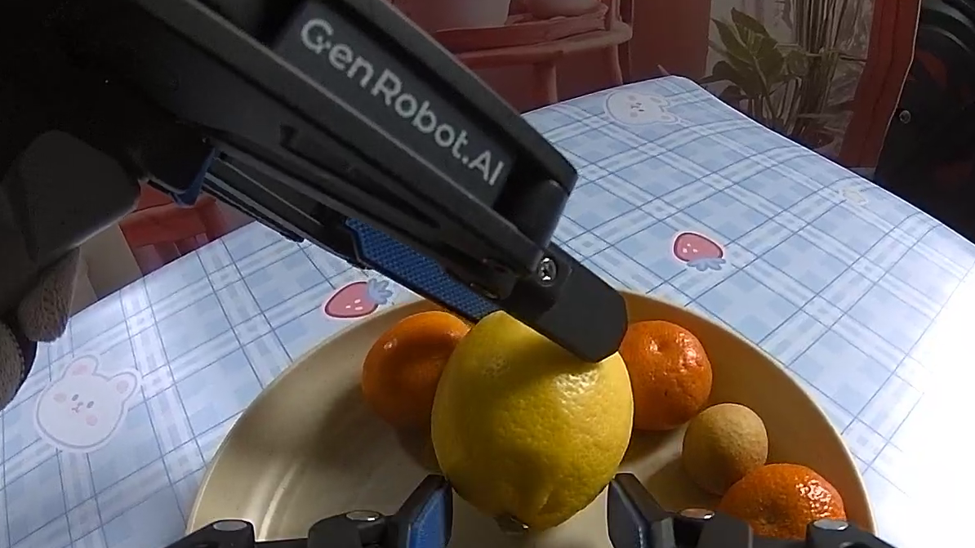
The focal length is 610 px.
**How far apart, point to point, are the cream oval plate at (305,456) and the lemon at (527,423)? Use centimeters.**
9.3cm

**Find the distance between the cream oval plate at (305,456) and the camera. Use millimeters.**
187mm

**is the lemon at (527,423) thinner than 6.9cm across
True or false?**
true

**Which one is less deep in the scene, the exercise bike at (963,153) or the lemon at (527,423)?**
the lemon

